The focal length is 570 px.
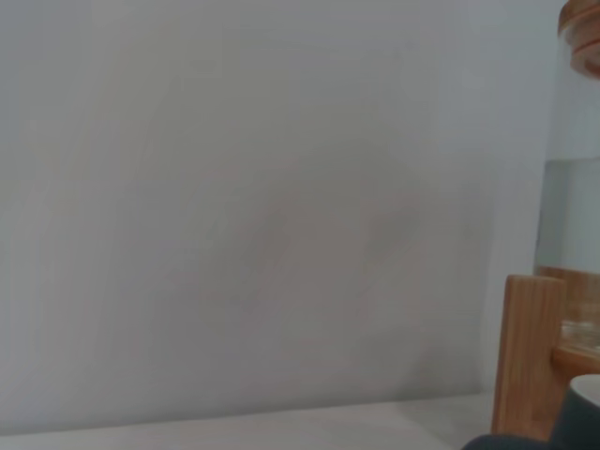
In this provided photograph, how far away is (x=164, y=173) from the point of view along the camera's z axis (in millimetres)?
425

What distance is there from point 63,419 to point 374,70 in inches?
14.53

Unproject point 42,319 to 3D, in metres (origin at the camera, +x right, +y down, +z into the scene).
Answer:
(-0.174, 0.063, 0.400)

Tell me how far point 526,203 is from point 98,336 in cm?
43.2

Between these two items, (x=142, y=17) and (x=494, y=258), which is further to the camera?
(x=494, y=258)

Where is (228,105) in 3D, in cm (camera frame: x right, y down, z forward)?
(-5.0, -9.4, 44.0)

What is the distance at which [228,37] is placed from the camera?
17.03 inches

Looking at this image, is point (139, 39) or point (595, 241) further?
point (139, 39)

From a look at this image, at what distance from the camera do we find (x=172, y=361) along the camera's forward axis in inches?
17.49

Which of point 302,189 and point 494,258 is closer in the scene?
point 302,189

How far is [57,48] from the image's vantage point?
1.254 ft

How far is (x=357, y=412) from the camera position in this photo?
496mm

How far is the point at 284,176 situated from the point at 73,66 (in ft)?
0.575

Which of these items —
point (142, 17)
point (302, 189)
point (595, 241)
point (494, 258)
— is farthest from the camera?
point (494, 258)

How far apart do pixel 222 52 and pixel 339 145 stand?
0.410 ft

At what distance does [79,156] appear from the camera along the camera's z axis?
397 mm

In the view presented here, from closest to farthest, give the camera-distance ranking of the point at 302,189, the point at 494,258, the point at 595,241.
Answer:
the point at 595,241 < the point at 302,189 < the point at 494,258

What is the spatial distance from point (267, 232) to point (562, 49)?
25.5 cm

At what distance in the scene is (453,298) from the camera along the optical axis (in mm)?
562

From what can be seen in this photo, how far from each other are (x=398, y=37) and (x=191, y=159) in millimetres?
214

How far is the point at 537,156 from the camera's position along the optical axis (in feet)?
1.945

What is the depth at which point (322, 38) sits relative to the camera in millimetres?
467

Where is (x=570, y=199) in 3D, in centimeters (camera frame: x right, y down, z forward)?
(17.1, -1.8, 35.7)
